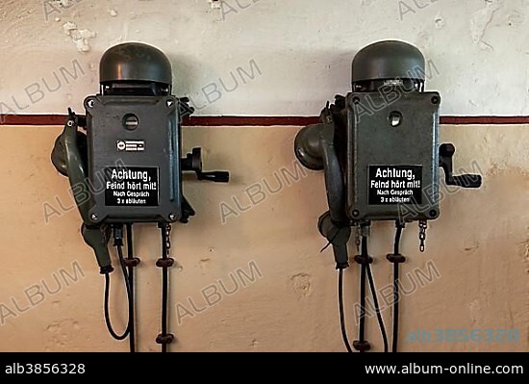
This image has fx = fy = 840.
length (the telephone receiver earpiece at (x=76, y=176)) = 30 cm
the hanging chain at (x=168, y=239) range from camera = 161 cm
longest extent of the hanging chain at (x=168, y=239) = 6 cm
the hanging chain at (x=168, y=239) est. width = 1 cm
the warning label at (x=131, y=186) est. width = 9 cm
